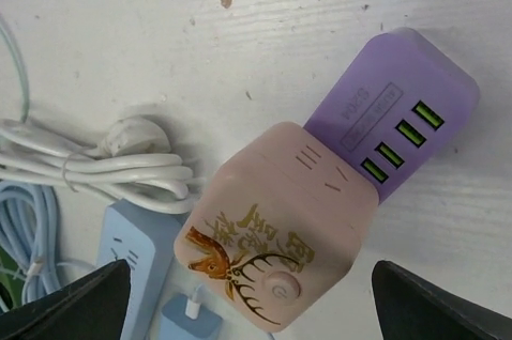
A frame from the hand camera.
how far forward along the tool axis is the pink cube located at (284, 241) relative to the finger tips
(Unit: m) Roughly 0.007 m
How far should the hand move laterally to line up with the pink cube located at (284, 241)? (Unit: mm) Right 12 mm
